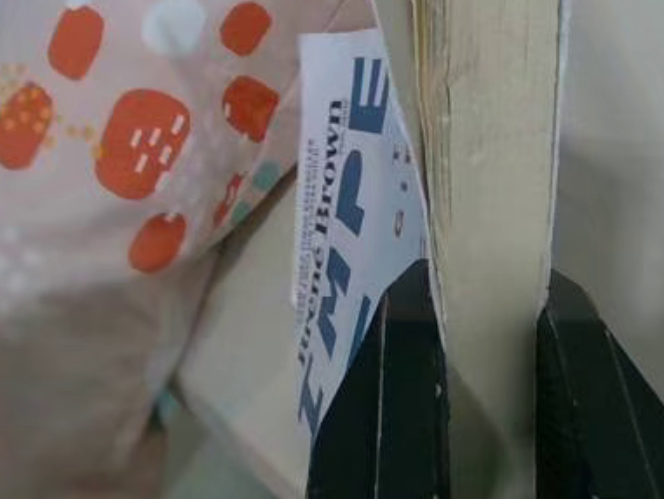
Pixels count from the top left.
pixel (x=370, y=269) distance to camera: 17.7 centimeters
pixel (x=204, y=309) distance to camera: 34.9 centimeters
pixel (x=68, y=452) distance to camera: 32.4 centimeters
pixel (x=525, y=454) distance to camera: 8.5 centimeters
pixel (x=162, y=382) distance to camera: 34.5 centimeters
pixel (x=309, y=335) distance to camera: 23.5 centimeters
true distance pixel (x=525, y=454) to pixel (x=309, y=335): 15.2 centimeters
